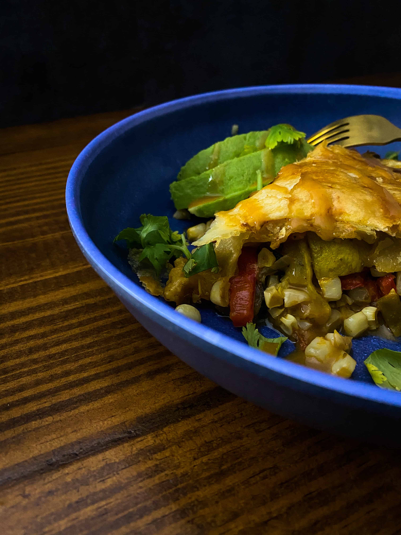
Prompt: In this image, which is closer: the fork tine near (329, 135) or the red bell pepper strip near (244, 288)?
Response: the red bell pepper strip

Prompt: What depth would a depth sensor at the camera report for the sliced avocado near (232, 172), in metres?
Response: 0.310 m

Prompt: What is the distance between the camera and the cilantro sprig near (166, 246), in metres?
Response: 0.276 m

Prompt: Depth estimate for point (364, 218), please. Answer in metres.
Response: 0.254 m

Prompt: Estimate the true distance between the sliced avocado near (232, 172) and the chopped green pepper near (337, 256). Answer in metres.
Response: 0.074 m

Prompt: Which lies at a shorter distance from the camera: the chopped green pepper near (337, 256) or point (365, 127)?
Response: the chopped green pepper near (337, 256)

Prompt: Could you estimate how far point (53, 366) is from the camera, in metres?
Response: 0.240 m

Prompt: How far away does point (302, 292) sit from the point where this was shot, in metres?
Response: 0.262 m

